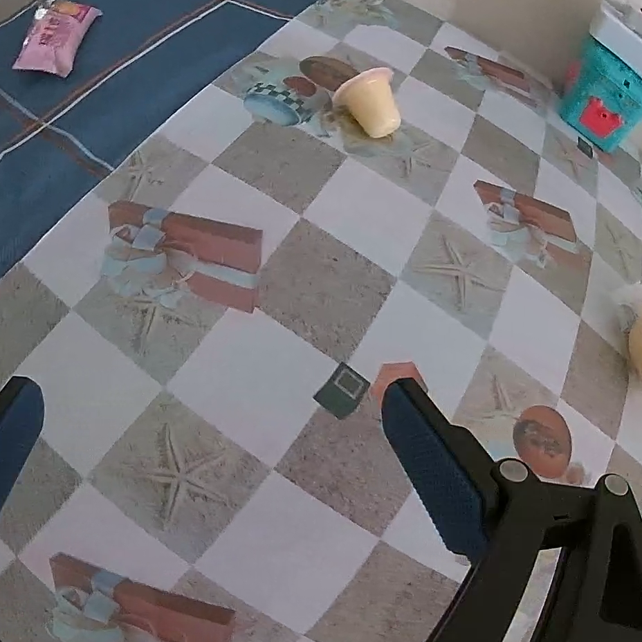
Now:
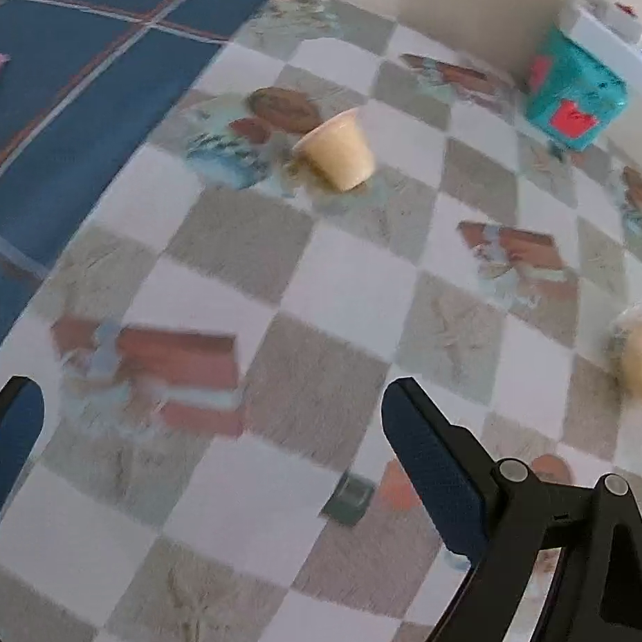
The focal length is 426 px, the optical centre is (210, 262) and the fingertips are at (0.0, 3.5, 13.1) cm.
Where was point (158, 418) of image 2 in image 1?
[183, 286]
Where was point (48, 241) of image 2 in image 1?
[118, 146]
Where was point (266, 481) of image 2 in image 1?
[268, 356]
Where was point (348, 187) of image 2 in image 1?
[377, 135]
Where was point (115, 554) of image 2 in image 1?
[118, 402]
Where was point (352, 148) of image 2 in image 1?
[381, 100]
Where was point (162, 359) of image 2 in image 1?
[196, 240]
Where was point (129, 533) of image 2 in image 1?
[137, 383]
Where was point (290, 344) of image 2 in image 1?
[307, 245]
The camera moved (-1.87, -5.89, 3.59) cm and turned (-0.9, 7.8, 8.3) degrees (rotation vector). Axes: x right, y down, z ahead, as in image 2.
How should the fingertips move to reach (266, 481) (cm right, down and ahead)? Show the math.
In image 1: (268, 356)
Lens distortion: too large to triangulate
Estimated depth ≈ 17.4 cm
Right of the camera ≈ 2.5 cm
Down from the camera ≈ 10.0 cm
From the fingertips = (right, down, depth) − fingertips = (2.5, 10.0, 17.4) − (0.0, 3.5, 13.1) = (2.5, 6.5, 4.3) cm
Would the fingertips close on that exact spot? no
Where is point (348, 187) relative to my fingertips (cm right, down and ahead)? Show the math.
In image 1: (377, 135)
Lens distortion: too large to triangulate
Estimated depth ≈ 23.6 cm
Right of the camera ≈ 8.0 cm
Down from the camera ≈ -4.3 cm
From the fingertips = (right, down, depth) − fingertips = (8.0, -4.3, 23.6) − (0.0, 3.5, 13.1) = (8.0, -7.8, 10.5) cm
Would the fingertips close on that exact spot? no
